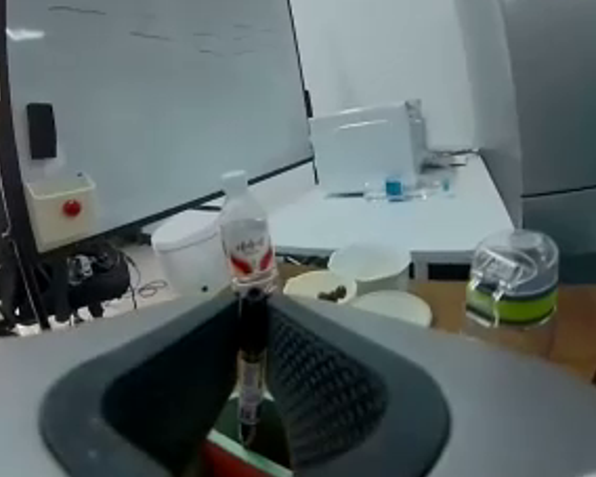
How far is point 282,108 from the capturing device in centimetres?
122.3

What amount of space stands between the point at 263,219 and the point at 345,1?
1.664 metres

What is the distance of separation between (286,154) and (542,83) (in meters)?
0.946

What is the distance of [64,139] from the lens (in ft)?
1.757

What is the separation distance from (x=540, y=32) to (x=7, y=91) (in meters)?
1.384

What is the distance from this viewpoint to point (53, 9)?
0.442 m

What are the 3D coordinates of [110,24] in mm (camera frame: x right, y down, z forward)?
(-458, -501, 564)

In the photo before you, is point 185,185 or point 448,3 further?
point 448,3

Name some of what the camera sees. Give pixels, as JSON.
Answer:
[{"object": "thin dark marker", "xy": [248, 387]}]

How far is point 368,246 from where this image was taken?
1.562 feet

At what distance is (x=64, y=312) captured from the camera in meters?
1.134

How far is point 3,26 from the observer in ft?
1.210

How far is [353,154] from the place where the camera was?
3.009ft

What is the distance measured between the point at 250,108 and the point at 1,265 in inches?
50.16

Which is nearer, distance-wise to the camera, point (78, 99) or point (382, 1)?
point (78, 99)

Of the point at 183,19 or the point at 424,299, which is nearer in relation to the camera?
the point at 424,299

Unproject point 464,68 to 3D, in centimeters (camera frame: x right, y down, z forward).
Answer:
(82.9, -75.5, 130.1)

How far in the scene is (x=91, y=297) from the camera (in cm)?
124.4
